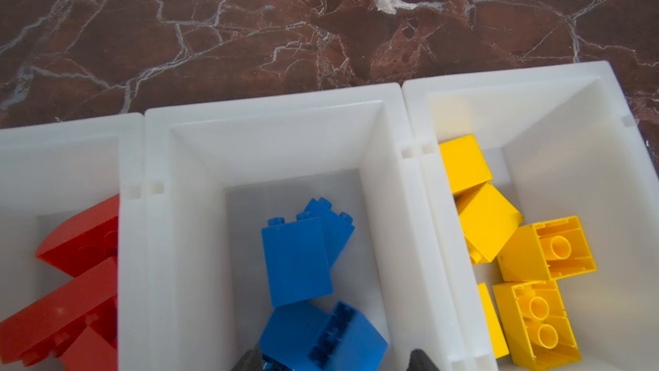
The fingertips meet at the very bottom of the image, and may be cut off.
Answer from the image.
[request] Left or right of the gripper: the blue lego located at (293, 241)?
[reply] Left.
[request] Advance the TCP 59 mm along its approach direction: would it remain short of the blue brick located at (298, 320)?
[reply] Nope.
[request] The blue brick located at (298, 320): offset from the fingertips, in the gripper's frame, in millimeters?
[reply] Left by 19 mm, down by 27 mm and forward by 45 mm.
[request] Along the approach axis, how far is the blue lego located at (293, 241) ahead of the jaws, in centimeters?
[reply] Approximately 5.8 cm.
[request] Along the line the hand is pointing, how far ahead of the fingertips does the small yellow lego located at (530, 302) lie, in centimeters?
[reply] Approximately 6.5 cm.
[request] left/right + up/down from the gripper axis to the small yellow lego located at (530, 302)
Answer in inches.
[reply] Right by 5.0 in and down by 1.4 in.
